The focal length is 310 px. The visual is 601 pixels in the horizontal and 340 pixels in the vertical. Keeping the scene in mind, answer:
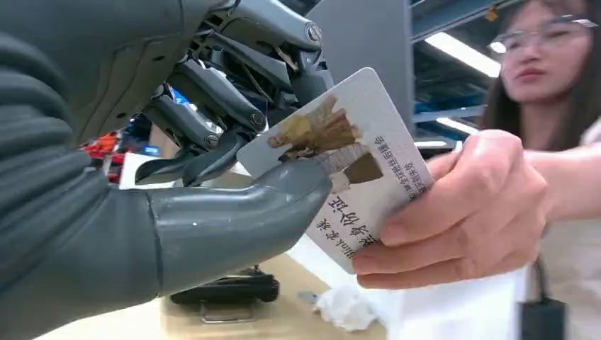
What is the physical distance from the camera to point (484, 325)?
1.073ft

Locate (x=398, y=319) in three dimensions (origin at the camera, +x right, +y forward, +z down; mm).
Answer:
(104, 347, 165)

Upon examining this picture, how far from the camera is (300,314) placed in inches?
22.38

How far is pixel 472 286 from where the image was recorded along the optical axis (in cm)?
33.5

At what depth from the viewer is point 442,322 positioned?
1.101 feet

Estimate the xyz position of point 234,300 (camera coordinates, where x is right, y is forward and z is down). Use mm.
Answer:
(-137, 568, 234)

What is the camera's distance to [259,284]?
570 mm

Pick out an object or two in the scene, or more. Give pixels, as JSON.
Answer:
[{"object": "card", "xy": [341, 166]}]

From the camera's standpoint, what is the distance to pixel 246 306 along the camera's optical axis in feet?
1.871

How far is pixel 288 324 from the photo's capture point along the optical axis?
1.739ft

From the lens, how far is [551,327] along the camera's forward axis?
251 millimetres
